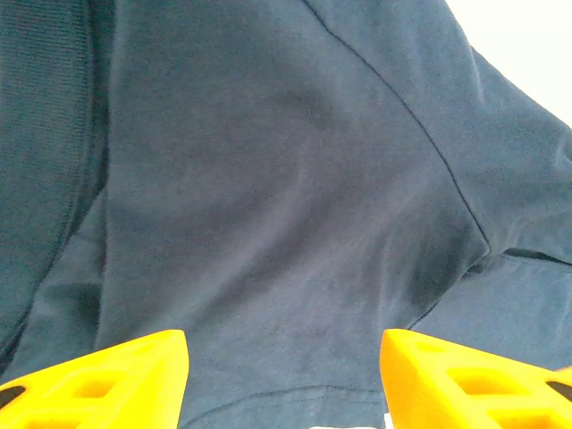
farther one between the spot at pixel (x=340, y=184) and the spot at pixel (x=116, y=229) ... the spot at pixel (x=340, y=184)
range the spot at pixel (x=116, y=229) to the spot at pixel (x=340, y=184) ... 10 centimetres
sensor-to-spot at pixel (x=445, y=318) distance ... 23 centimetres
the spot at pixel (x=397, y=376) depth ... 8 centimetres
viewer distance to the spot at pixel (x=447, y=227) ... 21 centimetres
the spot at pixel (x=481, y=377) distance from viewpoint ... 7 centimetres
